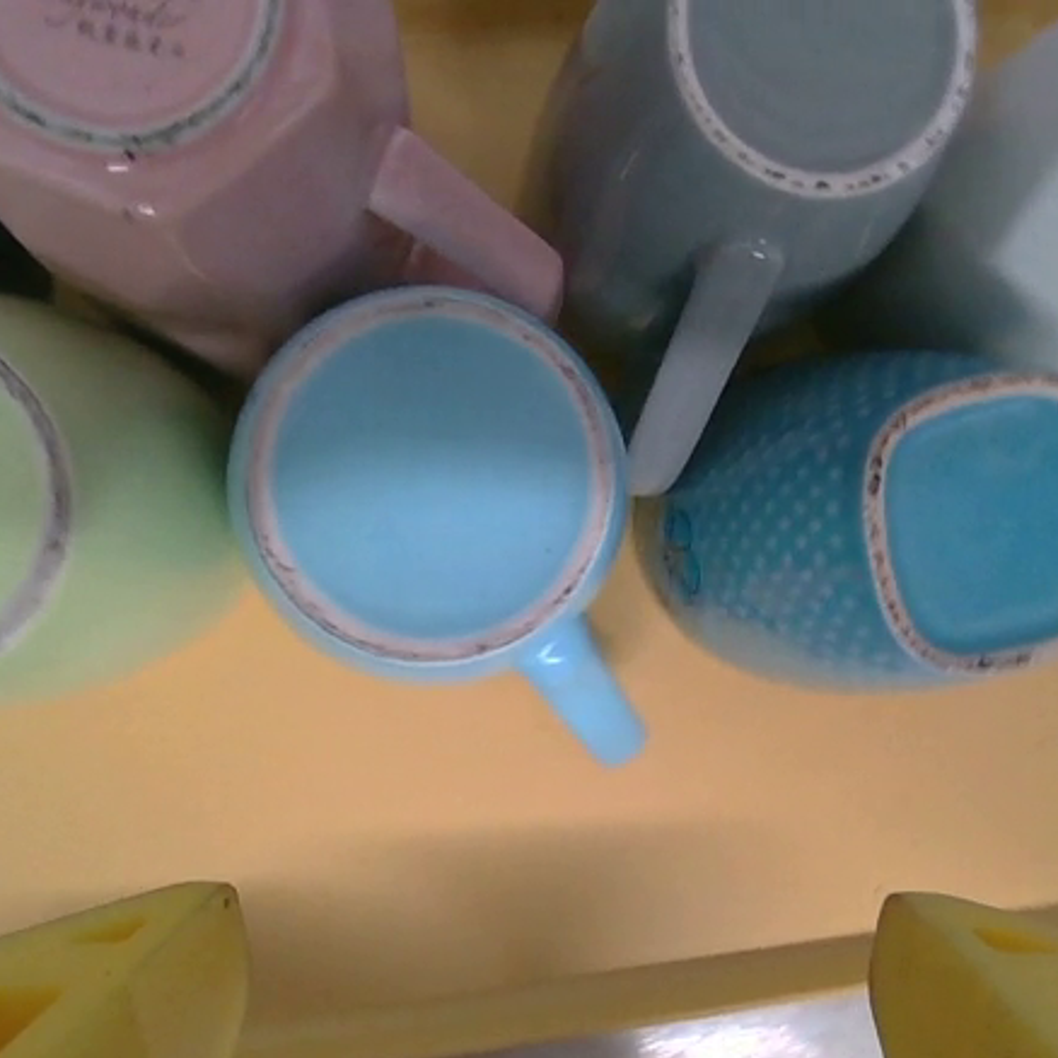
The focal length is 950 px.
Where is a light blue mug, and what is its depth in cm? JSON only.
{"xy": [431, 457], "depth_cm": 14.7}
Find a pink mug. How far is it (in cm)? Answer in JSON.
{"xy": [211, 163], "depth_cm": 13.4}
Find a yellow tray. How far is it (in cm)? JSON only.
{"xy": [457, 887], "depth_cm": 25.7}
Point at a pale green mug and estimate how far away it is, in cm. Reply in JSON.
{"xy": [13, 520], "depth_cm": 14.0}
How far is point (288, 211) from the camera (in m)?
0.149
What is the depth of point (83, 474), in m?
0.145
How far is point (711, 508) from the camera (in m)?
0.204
